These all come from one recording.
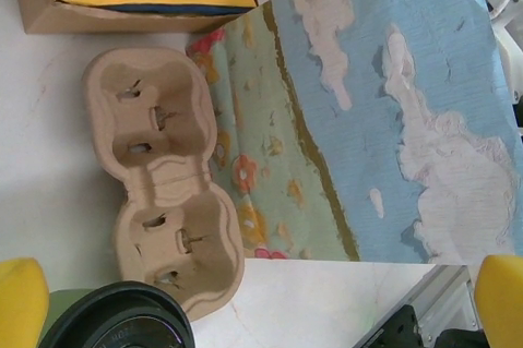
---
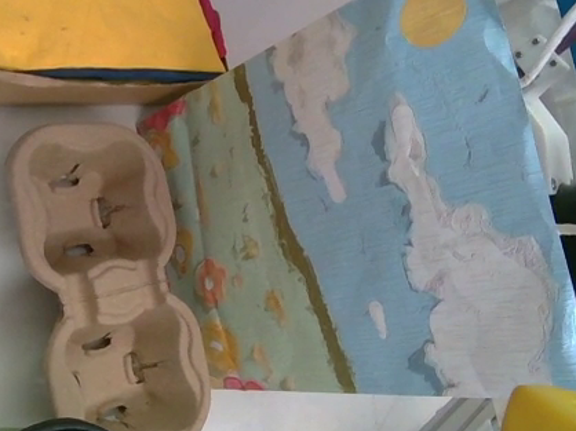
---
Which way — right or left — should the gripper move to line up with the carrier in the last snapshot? Left.
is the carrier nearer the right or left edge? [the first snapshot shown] Left.
